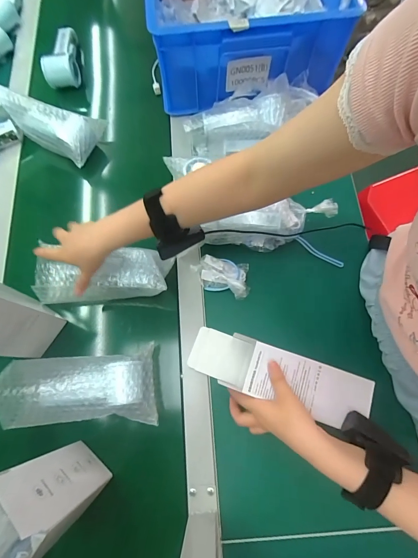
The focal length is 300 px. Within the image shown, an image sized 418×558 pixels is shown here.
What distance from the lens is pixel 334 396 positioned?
0.380m

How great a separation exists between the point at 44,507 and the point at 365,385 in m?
0.390

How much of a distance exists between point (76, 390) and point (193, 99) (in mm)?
550

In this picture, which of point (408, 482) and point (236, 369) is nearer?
point (408, 482)

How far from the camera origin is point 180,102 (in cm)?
58.7

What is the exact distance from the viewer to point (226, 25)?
460 millimetres

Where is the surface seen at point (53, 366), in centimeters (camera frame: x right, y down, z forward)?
(-22.2, 12.7, 42.3)

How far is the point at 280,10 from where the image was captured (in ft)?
1.796

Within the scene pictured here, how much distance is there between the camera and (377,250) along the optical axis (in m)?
0.463

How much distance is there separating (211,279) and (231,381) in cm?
16.7

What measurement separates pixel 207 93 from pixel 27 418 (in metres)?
0.624

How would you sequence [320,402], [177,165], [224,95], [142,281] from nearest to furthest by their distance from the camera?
1. [320,402]
2. [142,281]
3. [177,165]
4. [224,95]

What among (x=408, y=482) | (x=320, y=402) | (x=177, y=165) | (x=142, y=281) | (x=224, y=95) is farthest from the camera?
(x=224, y=95)

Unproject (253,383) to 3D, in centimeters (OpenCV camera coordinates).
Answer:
(5.8, 13.8, 38.8)

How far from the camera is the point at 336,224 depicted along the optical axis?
0.544 meters

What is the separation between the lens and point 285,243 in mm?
516

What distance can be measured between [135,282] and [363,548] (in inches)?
18.66

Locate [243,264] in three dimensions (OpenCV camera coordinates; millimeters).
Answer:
(59, -25, 513)

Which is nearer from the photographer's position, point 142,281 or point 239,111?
point 142,281

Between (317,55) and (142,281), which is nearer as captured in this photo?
(142,281)

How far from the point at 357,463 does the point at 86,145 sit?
2.055ft

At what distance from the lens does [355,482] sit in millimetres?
295

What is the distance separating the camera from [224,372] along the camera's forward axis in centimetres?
45.6
